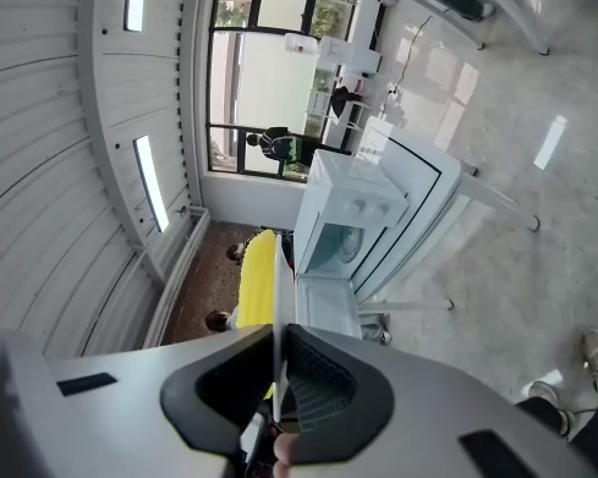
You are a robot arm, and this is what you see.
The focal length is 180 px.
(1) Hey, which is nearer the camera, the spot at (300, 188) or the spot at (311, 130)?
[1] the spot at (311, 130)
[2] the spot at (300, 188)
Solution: [1] the spot at (311, 130)
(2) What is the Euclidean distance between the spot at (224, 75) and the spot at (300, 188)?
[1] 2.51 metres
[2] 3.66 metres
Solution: [1] 2.51 metres
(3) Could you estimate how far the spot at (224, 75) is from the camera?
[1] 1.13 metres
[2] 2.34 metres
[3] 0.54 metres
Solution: [2] 2.34 metres
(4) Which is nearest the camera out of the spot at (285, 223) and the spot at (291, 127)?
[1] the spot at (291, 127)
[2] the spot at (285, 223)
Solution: [1] the spot at (291, 127)
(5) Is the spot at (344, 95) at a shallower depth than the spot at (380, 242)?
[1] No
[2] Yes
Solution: [1] No
